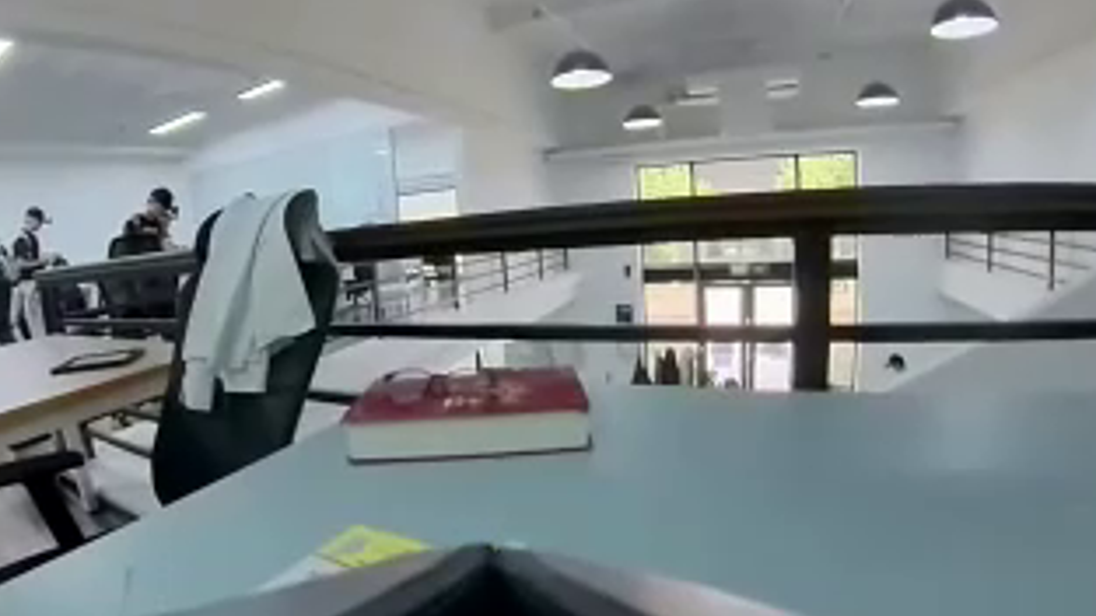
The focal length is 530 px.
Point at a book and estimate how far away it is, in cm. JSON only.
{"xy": [418, 414], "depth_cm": 56.8}
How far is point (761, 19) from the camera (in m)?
4.932
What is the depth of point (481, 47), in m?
5.301
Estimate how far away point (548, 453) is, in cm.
55.0
